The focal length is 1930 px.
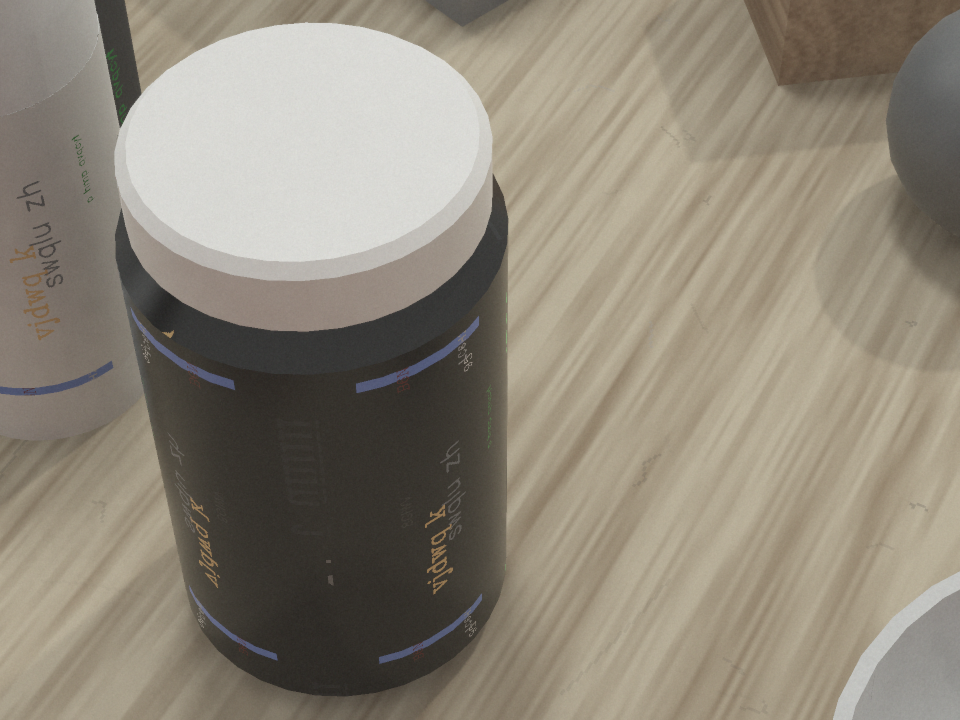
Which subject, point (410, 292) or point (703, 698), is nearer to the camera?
point (410, 292)

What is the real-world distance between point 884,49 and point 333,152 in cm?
22.9

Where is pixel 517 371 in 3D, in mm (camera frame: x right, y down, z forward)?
(8, 3, 426)

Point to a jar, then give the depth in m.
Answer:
(323,348), 0.295 m

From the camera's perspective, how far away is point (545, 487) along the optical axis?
0.41m

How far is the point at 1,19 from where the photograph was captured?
0.34 metres

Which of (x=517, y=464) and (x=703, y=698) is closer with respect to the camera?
(x=703, y=698)

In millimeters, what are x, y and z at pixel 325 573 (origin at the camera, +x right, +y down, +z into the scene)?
(-27, 37, 335)

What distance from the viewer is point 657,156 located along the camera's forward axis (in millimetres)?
472

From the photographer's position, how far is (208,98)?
0.31 metres

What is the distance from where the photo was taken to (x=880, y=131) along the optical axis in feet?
1.57

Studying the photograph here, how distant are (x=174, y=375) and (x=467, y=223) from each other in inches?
2.11

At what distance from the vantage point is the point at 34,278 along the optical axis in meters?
0.38

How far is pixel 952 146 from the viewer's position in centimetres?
41.7

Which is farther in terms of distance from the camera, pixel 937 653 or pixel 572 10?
pixel 572 10

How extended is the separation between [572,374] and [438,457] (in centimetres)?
10.8

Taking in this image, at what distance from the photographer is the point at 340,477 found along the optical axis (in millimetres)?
315

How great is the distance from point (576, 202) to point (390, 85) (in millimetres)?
157
